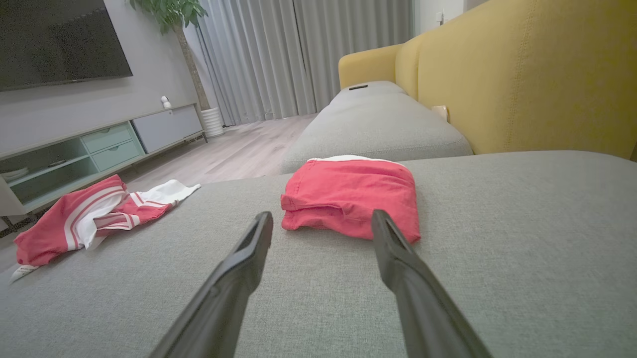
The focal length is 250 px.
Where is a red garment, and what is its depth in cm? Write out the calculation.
Location: (337, 190)
Endpoints: (286, 188), (416, 204)
Size in pixels = √((416 - 286)² + (204 - 188)²) = 131 px
Physical size ≈ 15.7 cm
Distance = focal length × physical size / size in pixels = 250 × 15.7 / 131 = 30.0 cm
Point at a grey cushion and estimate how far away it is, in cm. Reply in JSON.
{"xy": [527, 245], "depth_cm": 22.5}
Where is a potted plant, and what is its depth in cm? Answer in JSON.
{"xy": [175, 13], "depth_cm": 283.7}
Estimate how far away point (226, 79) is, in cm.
391.8
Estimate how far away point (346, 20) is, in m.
3.286
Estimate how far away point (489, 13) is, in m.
0.601
